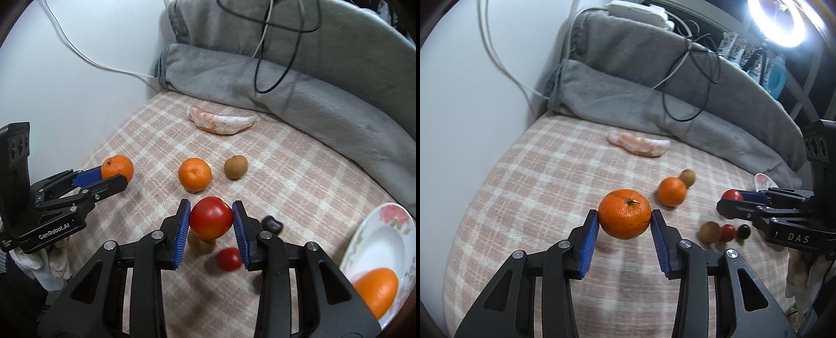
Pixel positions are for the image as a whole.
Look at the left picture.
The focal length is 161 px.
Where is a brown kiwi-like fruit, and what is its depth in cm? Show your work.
Pixel: (235, 167)
Edges: (224, 173), (248, 162)
Size in the image = √((248 − 224)² + (173 − 162)²) = 26 px
Physical size ≈ 2.9 cm
Distance from the camera = focal length × physical size ÷ size in the image = 161 × 2.9 ÷ 26 = 18.0 cm
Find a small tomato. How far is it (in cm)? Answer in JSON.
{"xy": [229, 259], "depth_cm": 12.0}
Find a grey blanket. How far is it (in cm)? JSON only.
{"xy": [299, 99], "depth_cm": 17.2}
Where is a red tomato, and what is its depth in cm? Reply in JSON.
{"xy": [210, 217], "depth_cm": 10.0}
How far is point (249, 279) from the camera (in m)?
0.121
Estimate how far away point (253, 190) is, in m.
0.171
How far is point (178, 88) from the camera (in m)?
0.290
